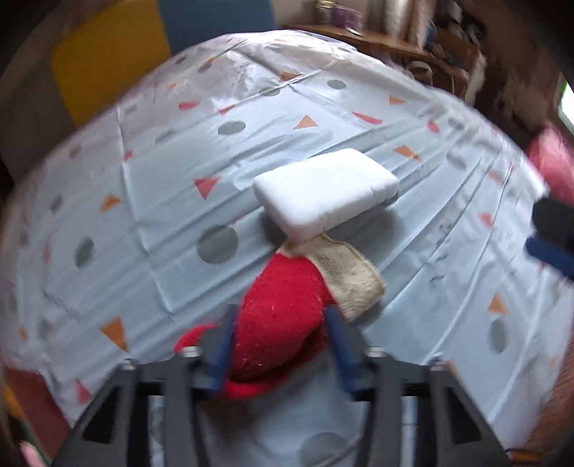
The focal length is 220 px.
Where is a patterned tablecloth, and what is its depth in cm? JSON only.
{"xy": [161, 223], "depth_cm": 15.8}
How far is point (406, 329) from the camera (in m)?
0.120
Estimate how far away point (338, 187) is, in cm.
13.6
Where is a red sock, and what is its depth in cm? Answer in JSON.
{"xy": [283, 316], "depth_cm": 10.1}
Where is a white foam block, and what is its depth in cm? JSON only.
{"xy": [325, 192], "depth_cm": 13.3}
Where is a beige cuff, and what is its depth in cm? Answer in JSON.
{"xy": [353, 277], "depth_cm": 11.9}
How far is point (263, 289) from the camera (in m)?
0.111
